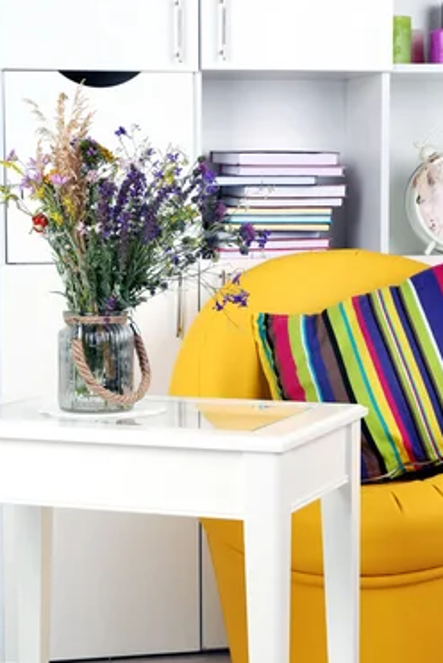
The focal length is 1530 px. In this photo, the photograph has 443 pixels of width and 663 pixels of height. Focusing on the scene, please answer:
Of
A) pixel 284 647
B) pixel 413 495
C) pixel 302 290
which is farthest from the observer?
pixel 302 290

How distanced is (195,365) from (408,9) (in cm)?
127

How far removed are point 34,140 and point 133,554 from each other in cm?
95

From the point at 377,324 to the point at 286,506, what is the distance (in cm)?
102

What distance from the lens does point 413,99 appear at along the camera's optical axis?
12.8 ft

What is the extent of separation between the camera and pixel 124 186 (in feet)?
7.97

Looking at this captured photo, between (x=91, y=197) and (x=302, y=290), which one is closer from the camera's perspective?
(x=91, y=197)

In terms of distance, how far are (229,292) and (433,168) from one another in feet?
3.91

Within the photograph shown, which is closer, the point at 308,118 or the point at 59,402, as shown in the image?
the point at 59,402

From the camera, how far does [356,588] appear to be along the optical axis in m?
2.62

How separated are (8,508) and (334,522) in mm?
1024

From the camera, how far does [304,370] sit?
10.5ft

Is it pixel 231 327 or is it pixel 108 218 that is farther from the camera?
pixel 231 327

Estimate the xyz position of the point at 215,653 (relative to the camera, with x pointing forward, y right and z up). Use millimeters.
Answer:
(3567, -15, -754)

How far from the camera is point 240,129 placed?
3.79 metres

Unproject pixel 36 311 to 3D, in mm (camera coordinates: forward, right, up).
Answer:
(3380, -408, 43)

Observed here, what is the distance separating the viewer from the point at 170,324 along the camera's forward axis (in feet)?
11.4

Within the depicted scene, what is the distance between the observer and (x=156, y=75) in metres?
3.42

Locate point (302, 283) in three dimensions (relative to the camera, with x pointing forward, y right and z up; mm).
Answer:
(3348, 178, 105)

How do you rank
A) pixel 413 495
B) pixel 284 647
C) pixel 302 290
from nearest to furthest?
pixel 284 647
pixel 413 495
pixel 302 290

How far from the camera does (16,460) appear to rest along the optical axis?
239 centimetres

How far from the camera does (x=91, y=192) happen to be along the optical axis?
2459 millimetres

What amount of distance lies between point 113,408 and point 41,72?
3.67 ft
